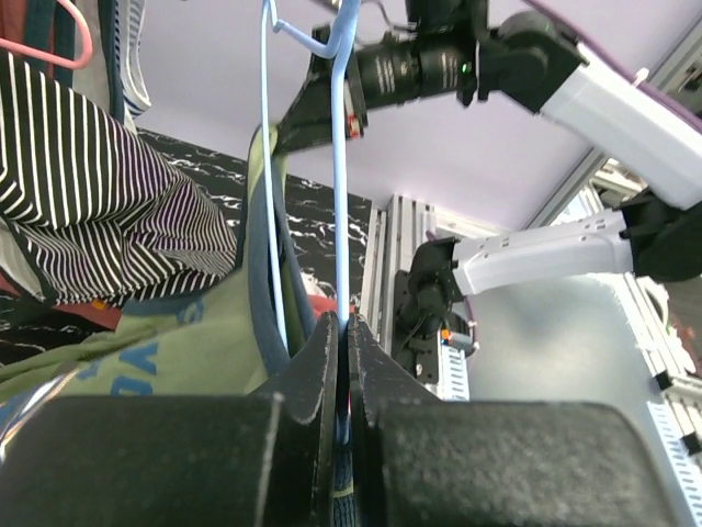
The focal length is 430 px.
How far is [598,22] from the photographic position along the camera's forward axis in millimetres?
615

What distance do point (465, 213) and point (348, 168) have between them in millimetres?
262

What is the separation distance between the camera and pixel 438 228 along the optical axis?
84.6 centimetres

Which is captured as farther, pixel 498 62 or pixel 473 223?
pixel 473 223

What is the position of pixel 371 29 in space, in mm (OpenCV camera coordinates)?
(28, -363, 646)

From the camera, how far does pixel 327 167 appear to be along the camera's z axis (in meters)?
0.82

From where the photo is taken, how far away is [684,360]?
825mm

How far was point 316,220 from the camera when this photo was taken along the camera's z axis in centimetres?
75.8

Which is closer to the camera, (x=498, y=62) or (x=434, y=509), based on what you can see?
(x=434, y=509)

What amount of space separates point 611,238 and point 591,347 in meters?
0.38

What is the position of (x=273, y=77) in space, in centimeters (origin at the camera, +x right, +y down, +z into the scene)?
(-13.4, -32.2, 72.0)

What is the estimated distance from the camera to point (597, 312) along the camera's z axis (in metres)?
0.83

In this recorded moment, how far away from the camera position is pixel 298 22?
2.159 ft

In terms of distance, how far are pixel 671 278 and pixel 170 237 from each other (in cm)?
57.1

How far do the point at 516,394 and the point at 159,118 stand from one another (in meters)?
0.78

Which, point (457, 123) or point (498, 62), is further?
point (457, 123)

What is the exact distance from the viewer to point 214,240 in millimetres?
614

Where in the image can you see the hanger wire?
[338, 165]
